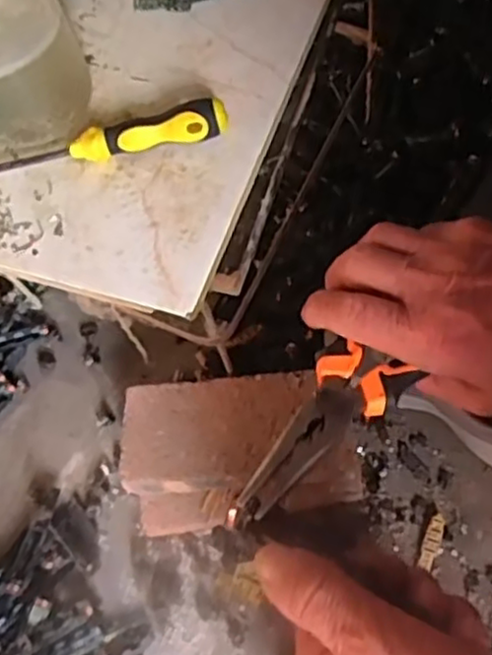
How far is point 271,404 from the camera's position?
2.229ft

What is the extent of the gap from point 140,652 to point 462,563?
31.4cm

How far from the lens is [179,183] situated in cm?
38.1

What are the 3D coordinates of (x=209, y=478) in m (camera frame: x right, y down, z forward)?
(-0.032, 0.137, 0.668)

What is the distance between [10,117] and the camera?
37.7cm

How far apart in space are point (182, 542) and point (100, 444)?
14.3cm

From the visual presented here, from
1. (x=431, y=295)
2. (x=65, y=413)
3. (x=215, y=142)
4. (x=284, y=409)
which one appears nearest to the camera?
(x=431, y=295)

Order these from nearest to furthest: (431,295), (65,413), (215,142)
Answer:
(431,295), (215,142), (65,413)

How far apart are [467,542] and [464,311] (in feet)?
1.512

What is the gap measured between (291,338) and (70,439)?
262 millimetres

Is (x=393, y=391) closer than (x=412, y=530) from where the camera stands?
Yes

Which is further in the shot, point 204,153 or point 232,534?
point 232,534

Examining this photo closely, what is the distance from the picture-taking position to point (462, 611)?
0.860ft

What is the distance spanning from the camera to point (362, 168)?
2.695 feet

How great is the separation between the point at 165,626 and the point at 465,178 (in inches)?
21.25

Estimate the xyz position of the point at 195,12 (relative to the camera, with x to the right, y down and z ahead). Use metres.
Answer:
(-0.032, -0.199, 0.431)

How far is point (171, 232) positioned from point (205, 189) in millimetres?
32

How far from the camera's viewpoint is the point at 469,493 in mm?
708

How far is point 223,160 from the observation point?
15.12 inches

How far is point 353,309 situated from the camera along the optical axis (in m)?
0.320

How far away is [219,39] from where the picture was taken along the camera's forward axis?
421 mm

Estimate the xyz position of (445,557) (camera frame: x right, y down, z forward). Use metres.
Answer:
(0.193, 0.220, 0.686)

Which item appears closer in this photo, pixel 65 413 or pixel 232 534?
pixel 232 534
